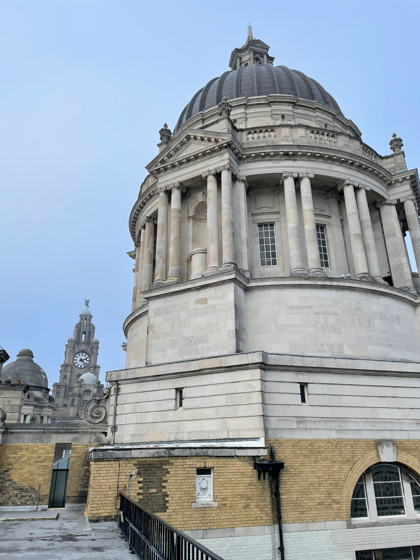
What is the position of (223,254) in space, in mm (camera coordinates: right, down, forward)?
(673, -1260, 21844)

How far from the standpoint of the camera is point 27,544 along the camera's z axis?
10344 millimetres

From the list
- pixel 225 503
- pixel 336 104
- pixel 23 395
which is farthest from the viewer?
pixel 336 104

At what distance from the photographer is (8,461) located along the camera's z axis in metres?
20.9

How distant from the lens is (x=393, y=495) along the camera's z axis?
54.3 feet

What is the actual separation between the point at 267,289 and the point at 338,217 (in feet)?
27.9

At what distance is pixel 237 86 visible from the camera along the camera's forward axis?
3534 cm

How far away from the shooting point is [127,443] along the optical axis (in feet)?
62.1

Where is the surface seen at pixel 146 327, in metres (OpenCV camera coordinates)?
(-3.56, 2.66, 24.80)

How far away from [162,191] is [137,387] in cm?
1184

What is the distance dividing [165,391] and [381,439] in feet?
29.1

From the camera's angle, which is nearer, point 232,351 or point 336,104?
point 232,351

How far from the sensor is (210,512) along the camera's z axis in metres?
13.6

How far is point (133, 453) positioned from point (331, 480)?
732 centimetres

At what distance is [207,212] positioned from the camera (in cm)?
2509

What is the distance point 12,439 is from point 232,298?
495 inches

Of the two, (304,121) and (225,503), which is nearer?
(225,503)

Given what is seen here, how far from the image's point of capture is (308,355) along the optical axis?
18.2 meters

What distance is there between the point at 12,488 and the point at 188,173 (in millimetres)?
18209

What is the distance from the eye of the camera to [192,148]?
25375mm

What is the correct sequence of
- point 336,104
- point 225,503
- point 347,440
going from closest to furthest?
point 225,503, point 347,440, point 336,104

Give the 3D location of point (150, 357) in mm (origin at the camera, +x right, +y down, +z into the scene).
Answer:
(-2867, 3732, 21312)
